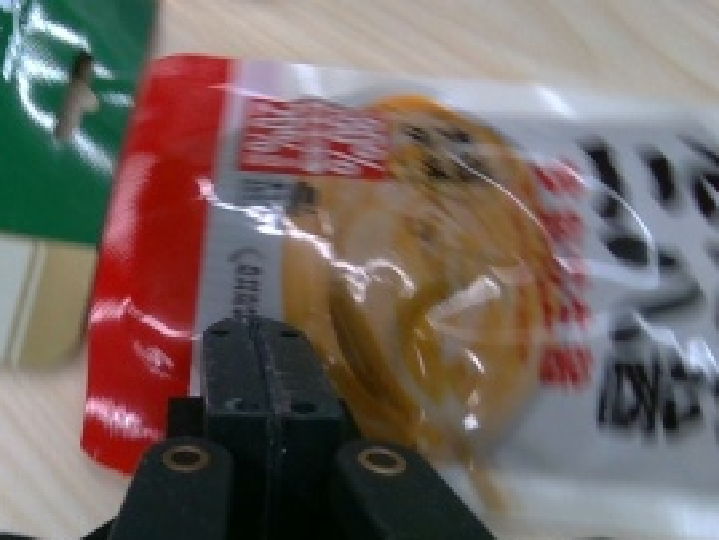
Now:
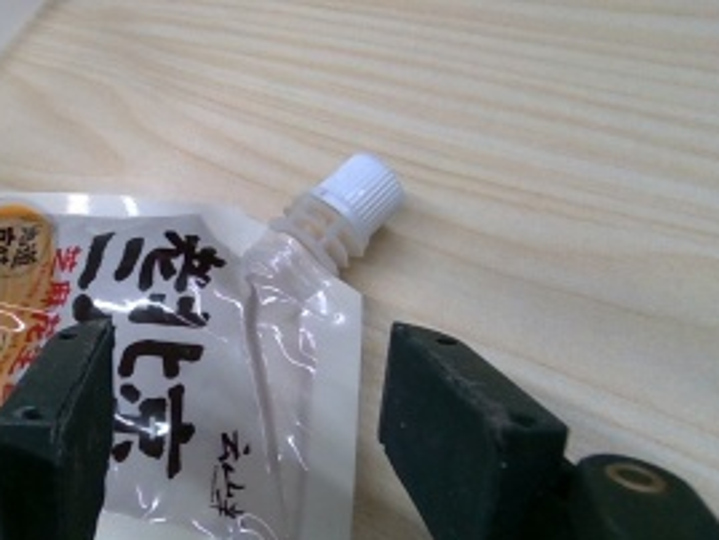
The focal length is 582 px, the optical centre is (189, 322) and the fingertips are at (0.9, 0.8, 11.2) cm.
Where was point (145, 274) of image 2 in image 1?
[705, 204]
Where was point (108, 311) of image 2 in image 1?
[675, 254]
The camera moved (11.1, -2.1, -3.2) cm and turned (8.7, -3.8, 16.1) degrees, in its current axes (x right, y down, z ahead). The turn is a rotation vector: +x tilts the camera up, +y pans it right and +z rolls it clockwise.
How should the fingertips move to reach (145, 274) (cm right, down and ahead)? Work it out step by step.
Same point in image 1: (705, 204)
Lens distortion: small
Without the rotation = (705, 204) rotated by (-8.7, 3.8, -16.1) degrees = (713, 143)
Parallax in x = 713 - 145 = 568 px
Pixels from centre = 713 - 189 = 524 px
Depth = (focal length * move right - pixels from centre * move ahead) / parallax = (582 * 11.1 - 524 * (-3.2)) / 568 = (6460.2 - (-1676.8)) / 568 = 8137 / 568 = 14.3 cm
Right of the camera = (x - centre x) * depth / focal length = (145 - 189) * 14.3 / 582 = -1.1 cm
Down from the camera = (y - centre y) * depth / focal length = (274 - 322) * 14.3 / 582 = -1.2 cm
Offset = (right, down, depth) - fingertips = (-1.1, -1.2, 14.3) - (0.9, 0.8, 11.2) = (-2.0, -2.0, 3.1) cm
Between the fingers? no
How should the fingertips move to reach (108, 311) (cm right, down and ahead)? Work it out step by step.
Same point in image 1: (675, 254)
Lens distortion: small
Without the rotation = (675, 254) rotated by (-8.7, 3.8, -16.1) degrees = (703, 198)
Parallax in x = 703 - 108 = 595 px
Pixels from centre = 703 - 189 = 514 px
Depth = (focal length * move right - pixels from centre * move ahead) / parallax = (582 * 11.1 - 514 * (-3.2)) / 595 = (6460.2 - (-1644.8)) / 595 = 8105 / 595 = 13.6 cm
Right of the camera = (x - centre x) * depth / focal length = (108 - 189) * 13.6 / 582 = -1.9 cm
Down from the camera = (y - centre y) * depth / focal length = (311 - 322) * 13.6 / 582 = -0.3 cm
Offset = (right, down, depth) - fingertips = (-1.9, -0.3, 13.6) - (0.9, 0.8, 11.2) = (-2.8, -1.1, 2.4) cm
Between the fingers? no
